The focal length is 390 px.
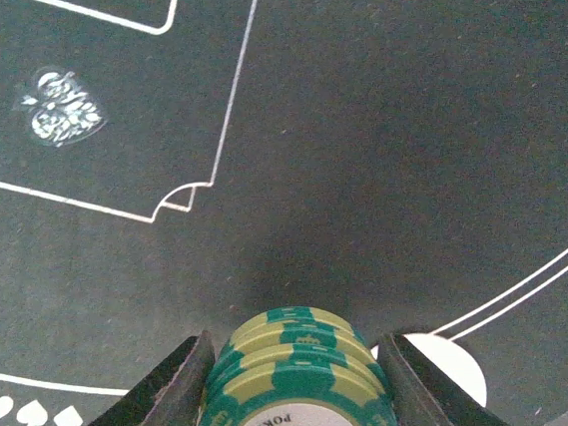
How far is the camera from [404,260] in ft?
0.390

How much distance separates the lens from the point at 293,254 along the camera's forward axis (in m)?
0.116

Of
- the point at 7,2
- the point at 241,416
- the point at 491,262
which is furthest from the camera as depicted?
the point at 491,262

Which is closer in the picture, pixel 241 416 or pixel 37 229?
pixel 241 416

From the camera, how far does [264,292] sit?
0.117 metres

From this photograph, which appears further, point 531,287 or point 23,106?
point 531,287

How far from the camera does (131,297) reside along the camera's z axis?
115 mm

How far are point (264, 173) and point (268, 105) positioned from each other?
0.061 feet

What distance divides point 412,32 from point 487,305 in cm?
8.6

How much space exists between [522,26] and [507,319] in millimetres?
89

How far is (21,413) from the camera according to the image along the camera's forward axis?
11.8cm

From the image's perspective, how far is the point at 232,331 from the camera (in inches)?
4.67

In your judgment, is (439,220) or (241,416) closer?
(241,416)

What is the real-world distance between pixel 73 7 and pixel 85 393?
111 mm

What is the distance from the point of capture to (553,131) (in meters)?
0.116

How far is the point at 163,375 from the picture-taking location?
69 millimetres

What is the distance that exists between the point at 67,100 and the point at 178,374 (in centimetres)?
7.9

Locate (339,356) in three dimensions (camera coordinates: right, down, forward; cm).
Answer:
(1.1, 2.8, 7.4)

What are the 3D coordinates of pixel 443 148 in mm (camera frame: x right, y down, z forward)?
(47, -19, 114)

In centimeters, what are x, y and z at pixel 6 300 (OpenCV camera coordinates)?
(-8.1, 2.6, 11.2)

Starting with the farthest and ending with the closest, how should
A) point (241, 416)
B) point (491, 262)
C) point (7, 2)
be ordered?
point (491, 262), point (7, 2), point (241, 416)

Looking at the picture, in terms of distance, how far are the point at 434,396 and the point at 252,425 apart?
33mm

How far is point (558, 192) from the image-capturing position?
0.119 m
